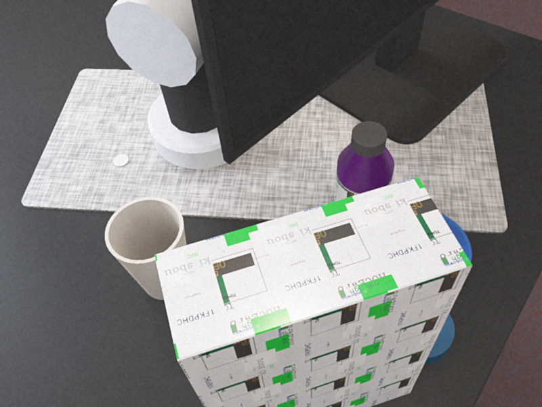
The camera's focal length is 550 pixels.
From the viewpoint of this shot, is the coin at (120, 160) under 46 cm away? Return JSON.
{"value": false}
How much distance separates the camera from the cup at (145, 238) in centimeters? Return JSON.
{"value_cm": 52.3}
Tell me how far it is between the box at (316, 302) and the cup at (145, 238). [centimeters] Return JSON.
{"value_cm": 28.6}
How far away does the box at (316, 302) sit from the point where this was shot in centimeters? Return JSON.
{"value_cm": 27.6}
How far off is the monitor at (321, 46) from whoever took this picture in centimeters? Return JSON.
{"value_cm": 51.2}
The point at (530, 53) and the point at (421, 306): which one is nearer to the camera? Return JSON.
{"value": "point at (421, 306)"}
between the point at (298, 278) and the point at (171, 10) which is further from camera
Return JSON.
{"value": "point at (171, 10)"}
